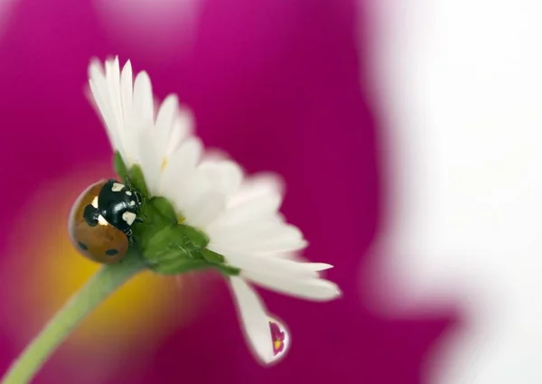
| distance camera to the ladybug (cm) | 7.5 |
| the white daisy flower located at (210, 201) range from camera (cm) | 7.2 |
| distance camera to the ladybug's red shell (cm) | 7.5 |
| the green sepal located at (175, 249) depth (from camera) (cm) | 7.7 |
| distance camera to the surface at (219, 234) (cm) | 7.4 |
